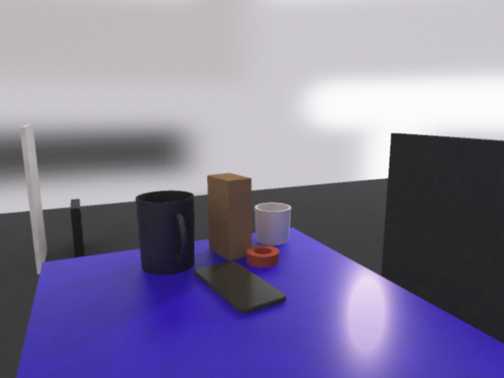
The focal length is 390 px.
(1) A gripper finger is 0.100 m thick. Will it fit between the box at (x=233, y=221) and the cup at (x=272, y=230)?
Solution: Nope.
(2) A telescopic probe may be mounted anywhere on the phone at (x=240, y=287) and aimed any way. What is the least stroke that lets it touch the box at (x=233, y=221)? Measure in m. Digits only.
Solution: 0.017
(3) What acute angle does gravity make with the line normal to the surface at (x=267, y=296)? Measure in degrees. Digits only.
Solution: 0
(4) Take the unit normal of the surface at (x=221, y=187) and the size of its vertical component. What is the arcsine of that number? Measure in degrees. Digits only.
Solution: 0
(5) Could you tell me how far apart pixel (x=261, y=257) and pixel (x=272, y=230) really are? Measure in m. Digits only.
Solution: 0.113
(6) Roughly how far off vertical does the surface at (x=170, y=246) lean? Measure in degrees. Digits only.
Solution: 2
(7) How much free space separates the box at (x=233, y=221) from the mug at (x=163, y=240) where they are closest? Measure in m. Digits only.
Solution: 0.046
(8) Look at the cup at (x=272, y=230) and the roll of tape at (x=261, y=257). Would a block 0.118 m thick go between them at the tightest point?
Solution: Nope.
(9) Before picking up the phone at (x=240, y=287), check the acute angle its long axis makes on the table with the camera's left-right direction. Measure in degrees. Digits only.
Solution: 58
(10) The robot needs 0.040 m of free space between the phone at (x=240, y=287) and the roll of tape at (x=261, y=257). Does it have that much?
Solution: Nope.
